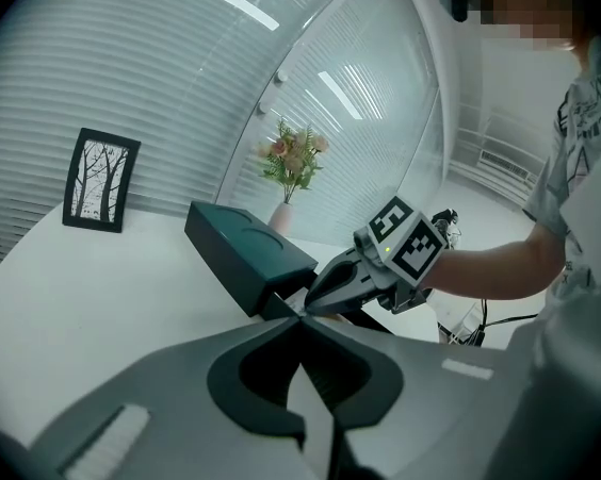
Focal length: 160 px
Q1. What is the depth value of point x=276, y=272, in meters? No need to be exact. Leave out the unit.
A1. 0.20

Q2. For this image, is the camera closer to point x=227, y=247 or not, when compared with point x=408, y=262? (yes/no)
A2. No

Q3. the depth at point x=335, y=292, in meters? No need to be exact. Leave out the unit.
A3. 0.21

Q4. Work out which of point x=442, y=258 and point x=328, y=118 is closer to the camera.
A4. point x=442, y=258

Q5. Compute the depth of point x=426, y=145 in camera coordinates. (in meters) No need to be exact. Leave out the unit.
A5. 1.05

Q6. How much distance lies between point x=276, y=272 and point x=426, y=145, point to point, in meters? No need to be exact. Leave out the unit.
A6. 1.65

